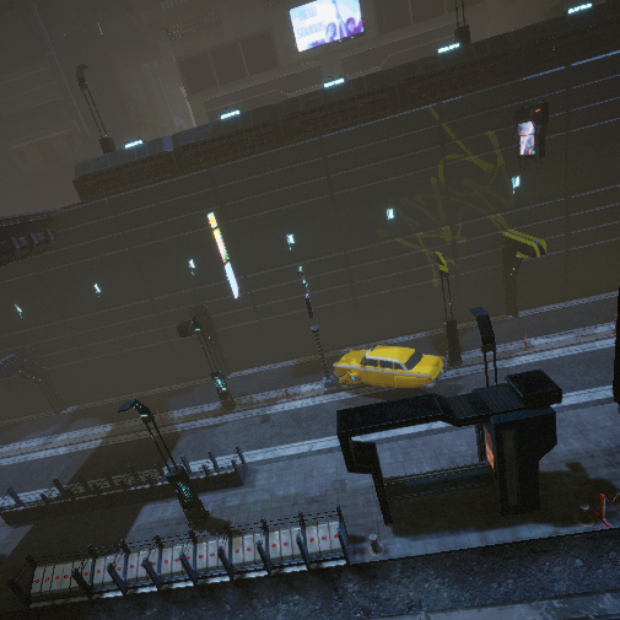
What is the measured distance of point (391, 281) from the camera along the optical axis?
2308 centimetres

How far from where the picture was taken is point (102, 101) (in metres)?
34.4

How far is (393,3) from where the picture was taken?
1251 inches

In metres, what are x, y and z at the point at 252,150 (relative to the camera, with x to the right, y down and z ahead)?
(-3.06, -8.37, 21.58)

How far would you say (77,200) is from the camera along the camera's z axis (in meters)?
36.2

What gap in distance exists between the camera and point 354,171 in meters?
21.2

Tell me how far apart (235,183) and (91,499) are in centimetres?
1650

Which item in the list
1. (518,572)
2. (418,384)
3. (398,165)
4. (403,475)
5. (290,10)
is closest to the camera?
(518,572)

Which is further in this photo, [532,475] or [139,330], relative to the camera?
[139,330]

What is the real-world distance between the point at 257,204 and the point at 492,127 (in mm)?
12545

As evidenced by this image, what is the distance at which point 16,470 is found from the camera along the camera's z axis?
67.4 feet

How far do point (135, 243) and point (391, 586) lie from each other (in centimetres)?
2093

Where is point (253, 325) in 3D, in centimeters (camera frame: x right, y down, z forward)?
(-350, 107, 2430)

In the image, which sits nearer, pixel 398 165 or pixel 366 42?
pixel 398 165

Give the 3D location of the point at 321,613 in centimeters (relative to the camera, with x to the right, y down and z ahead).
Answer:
(32, 870, 1059)

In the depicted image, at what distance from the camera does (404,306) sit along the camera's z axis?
23768mm

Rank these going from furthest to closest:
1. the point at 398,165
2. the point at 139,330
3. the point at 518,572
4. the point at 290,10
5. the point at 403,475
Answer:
1. the point at 290,10
2. the point at 139,330
3. the point at 398,165
4. the point at 403,475
5. the point at 518,572

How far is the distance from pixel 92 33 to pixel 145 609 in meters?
42.5

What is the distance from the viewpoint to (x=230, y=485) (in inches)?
597

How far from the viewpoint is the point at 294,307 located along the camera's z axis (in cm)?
2381

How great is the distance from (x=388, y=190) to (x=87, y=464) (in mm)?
21058

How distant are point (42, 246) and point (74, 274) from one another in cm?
234

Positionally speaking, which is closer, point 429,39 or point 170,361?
point 170,361
